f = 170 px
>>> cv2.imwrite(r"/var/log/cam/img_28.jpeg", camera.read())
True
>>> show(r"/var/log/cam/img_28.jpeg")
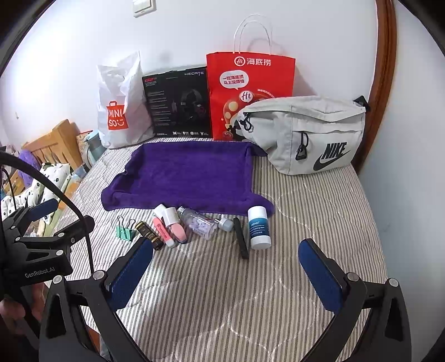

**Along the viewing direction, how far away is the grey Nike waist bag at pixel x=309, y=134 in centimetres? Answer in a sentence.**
The estimated depth of the grey Nike waist bag at pixel x=309, y=134 from the camera is 33.9 cm.

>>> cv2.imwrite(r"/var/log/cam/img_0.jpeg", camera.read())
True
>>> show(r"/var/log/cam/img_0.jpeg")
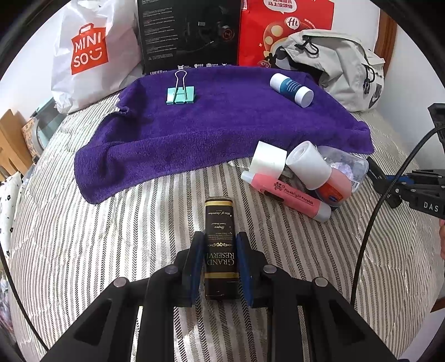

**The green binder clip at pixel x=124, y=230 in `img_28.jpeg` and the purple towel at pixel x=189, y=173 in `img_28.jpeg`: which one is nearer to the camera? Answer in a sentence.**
Between the purple towel at pixel x=189, y=173 in `img_28.jpeg` and the green binder clip at pixel x=124, y=230 in `img_28.jpeg`, the nearer to the camera turns out to be the green binder clip.

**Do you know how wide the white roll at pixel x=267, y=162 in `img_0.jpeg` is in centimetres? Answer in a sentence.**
Edge to edge, the white roll at pixel x=267, y=162 in `img_0.jpeg` spans 2.8 cm.

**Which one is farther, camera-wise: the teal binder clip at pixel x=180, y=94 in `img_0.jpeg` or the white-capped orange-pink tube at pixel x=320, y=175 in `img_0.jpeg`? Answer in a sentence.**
Out of the teal binder clip at pixel x=180, y=94 in `img_0.jpeg` and the white-capped orange-pink tube at pixel x=320, y=175 in `img_0.jpeg`, the one further from the camera is the teal binder clip.

